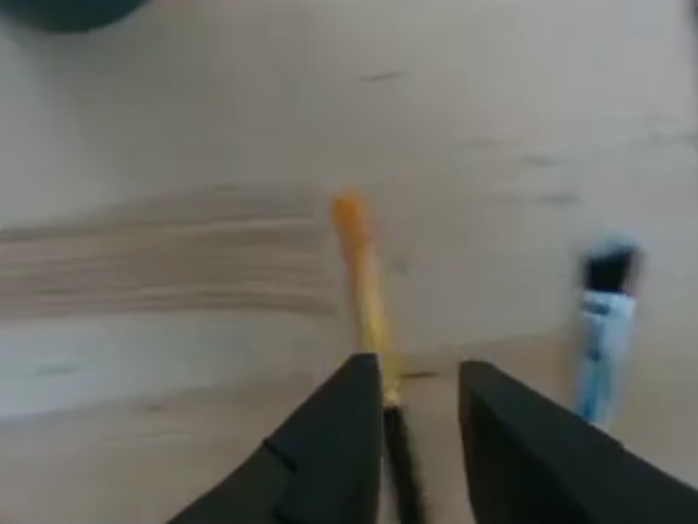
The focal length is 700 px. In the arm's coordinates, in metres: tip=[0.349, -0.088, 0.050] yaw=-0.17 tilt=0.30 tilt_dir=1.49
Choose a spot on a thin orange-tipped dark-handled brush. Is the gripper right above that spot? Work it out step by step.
Thin orange-tipped dark-handled brush: at (367, 310)
Going straight down, the gripper lands at: (409, 342)
Gap right in the picture ≈ -0.009 m
Gap up in the picture ≈ 0.007 m
Picture right, in the arm's axes = (cos(yaw), sin(yaw)) = (cos(-0.17), sin(-0.17)) = (0.986, -0.169)
Picture up, in the arm's axes = (-sin(yaw), cos(yaw)) = (0.169, 0.986)
Move = gap right × picture right + gap up × picture up = -0.009 × (0.986, -0.169) + 0.007 × (0.169, 0.986) = (-0.008, 0.008) m
Goal = tip + move = (0.349, -0.088) + (-0.008, 0.008) = (0.341, -0.080) m
Distance to move = √((-0.008)² + 0.008²) = 0.011 m
Lined up (within 0.02 m)? 0.011 < 0.02, so yes
